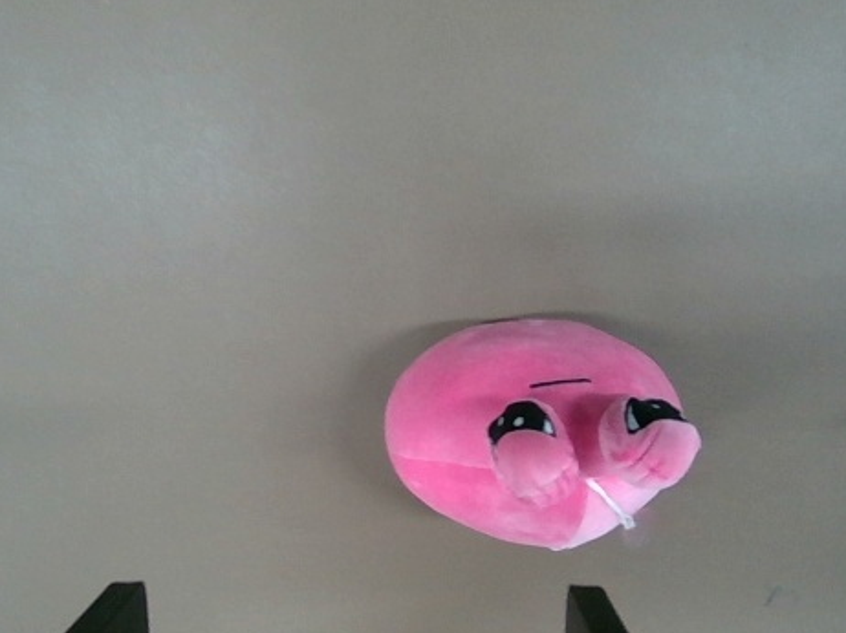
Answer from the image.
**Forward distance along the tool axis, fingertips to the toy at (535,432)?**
0.191 meters.

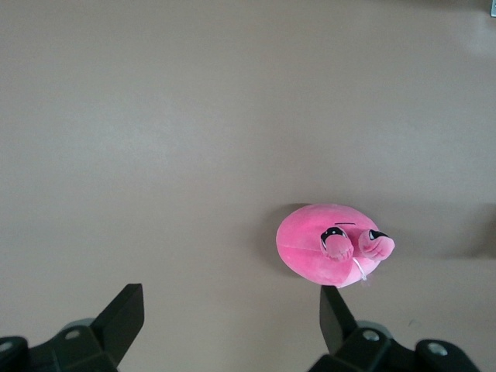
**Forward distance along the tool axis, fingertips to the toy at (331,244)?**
0.276 meters.

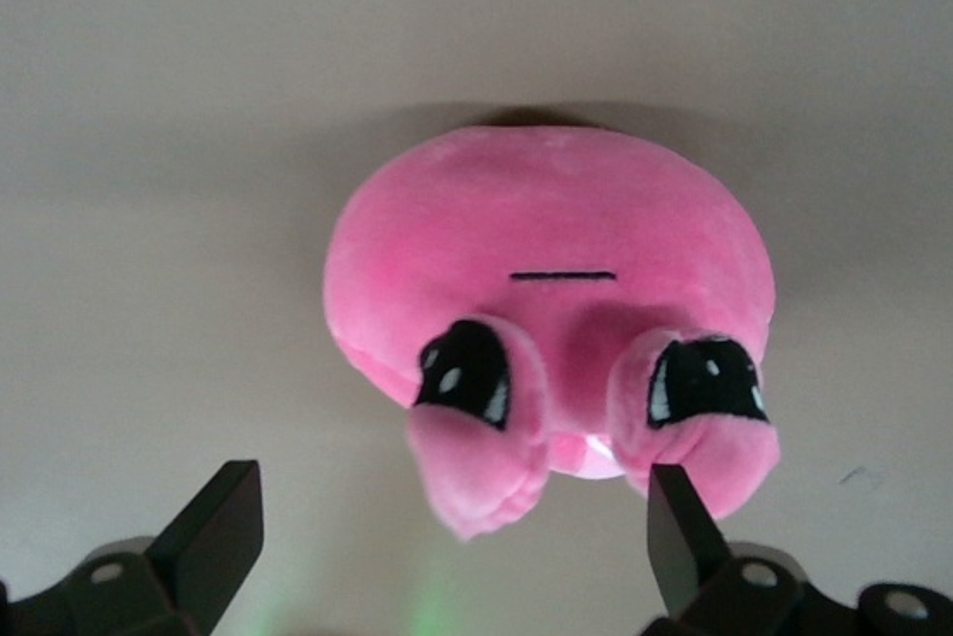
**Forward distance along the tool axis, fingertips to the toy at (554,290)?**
0.059 meters.

